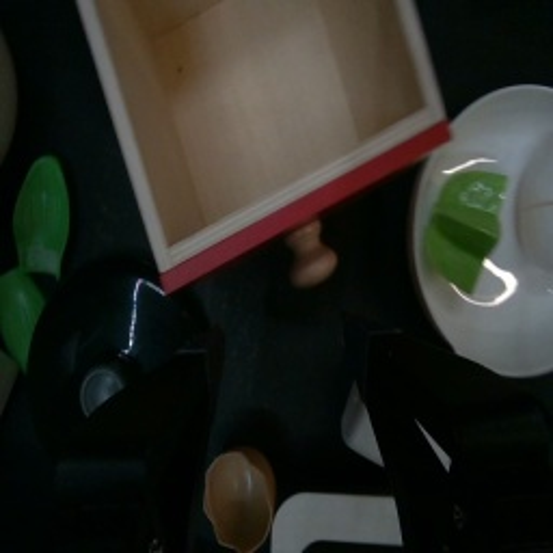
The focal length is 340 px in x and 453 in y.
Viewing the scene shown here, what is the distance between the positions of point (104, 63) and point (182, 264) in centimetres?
7.0

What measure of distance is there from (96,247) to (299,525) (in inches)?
7.21

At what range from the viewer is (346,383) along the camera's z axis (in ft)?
0.734

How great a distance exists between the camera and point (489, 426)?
72mm

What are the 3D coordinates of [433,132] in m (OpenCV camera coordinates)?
(0.059, -0.042, 0.128)

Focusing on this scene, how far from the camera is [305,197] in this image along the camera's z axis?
0.130 meters

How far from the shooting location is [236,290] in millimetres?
224

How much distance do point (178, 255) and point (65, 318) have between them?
0.126 metres

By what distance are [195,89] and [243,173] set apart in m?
0.051

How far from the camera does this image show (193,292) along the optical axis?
225 millimetres

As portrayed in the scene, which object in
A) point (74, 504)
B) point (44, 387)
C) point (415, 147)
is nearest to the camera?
point (74, 504)

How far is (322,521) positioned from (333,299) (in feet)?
0.325

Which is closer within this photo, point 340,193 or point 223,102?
point 340,193

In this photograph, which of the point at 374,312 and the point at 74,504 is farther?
the point at 374,312

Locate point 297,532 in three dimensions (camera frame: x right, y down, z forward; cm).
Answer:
(1.1, 10.8, 19.0)

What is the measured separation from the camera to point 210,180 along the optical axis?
0.705 feet

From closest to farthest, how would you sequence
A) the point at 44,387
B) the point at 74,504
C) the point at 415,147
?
the point at 74,504 < the point at 415,147 < the point at 44,387

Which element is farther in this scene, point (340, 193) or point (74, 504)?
point (340, 193)

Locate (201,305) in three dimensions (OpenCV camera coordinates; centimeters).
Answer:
(-5.0, 1.3, 22.5)

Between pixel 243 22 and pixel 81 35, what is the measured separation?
0.108 metres

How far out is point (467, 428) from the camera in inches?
2.82

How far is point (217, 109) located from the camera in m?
0.215

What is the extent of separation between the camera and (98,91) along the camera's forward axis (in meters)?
0.222
